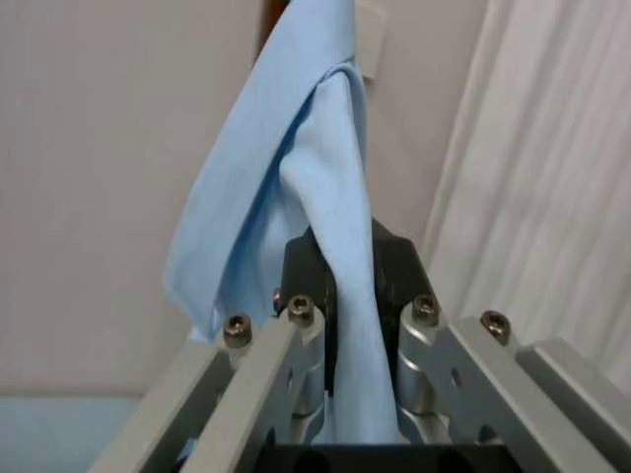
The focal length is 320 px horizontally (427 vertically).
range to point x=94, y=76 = 449 mm.
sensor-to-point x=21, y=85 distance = 425 mm.
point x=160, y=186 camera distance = 510 mm.
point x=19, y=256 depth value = 473 mm.
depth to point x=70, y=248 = 491 mm.
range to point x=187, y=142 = 508 mm.
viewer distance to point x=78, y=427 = 553 mm.
